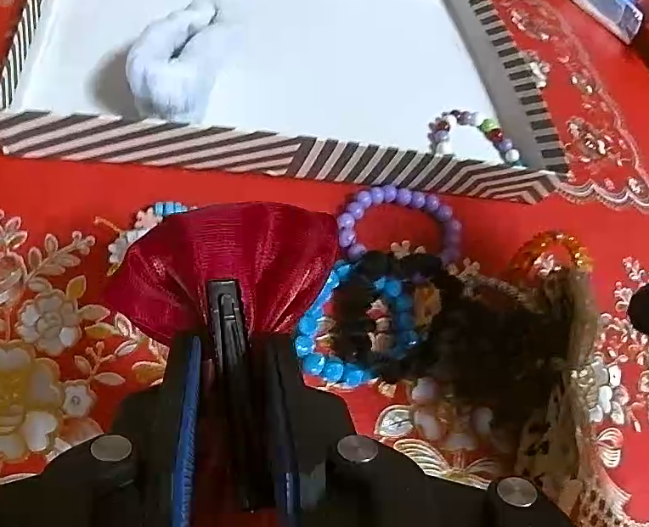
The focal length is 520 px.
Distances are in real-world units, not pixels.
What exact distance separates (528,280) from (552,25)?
0.34 metres

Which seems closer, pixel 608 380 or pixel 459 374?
pixel 459 374

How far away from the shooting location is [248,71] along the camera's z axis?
29.2 centimetres

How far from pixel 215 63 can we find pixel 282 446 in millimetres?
206

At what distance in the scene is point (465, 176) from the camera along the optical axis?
0.934ft

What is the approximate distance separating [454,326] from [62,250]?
0.619 feet

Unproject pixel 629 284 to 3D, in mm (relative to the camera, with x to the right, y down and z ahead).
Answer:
(227, 19, 339)

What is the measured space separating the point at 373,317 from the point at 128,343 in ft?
0.36

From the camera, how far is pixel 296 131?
28.4 cm

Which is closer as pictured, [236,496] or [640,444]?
[236,496]

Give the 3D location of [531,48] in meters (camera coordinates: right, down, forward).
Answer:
(0.203, -0.194, 0.438)

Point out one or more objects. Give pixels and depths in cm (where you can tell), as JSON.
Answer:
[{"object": "mixed-color bracelet", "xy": [476, 134]}, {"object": "blue bracelet", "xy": [324, 329]}, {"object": "striped tray", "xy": [149, 146], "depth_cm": 22.8}, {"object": "red mesh pouch", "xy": [226, 266]}, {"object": "black bracelet", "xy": [384, 321]}, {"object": "purple bracelet", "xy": [396, 215]}]

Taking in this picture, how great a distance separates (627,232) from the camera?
0.37m

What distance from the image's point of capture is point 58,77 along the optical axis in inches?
9.68

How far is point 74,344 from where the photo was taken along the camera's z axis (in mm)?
196

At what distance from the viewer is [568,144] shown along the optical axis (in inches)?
15.18

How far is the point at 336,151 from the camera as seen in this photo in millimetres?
249

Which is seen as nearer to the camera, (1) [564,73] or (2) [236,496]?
(2) [236,496]
